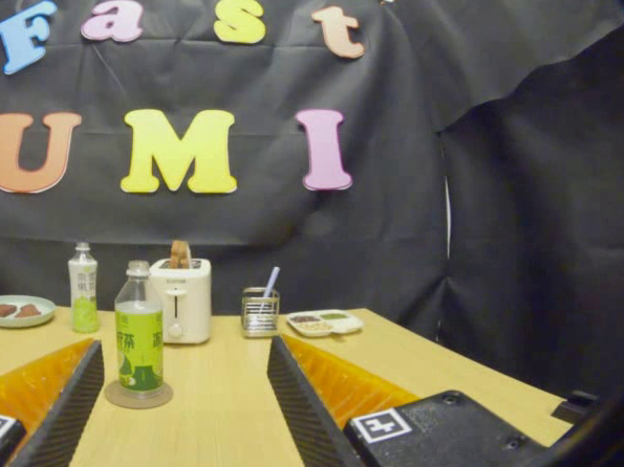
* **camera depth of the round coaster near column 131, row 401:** 322 mm.
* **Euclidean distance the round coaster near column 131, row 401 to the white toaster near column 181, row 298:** 274 mm.
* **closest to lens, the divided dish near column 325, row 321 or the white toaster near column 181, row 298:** The white toaster.
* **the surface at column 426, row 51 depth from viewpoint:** 989 mm.
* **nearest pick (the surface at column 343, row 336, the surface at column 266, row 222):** The surface at column 343, row 336.
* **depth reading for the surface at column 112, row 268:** 776 mm.
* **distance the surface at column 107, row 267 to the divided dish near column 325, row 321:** 583 mm.
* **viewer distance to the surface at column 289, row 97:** 954 mm.
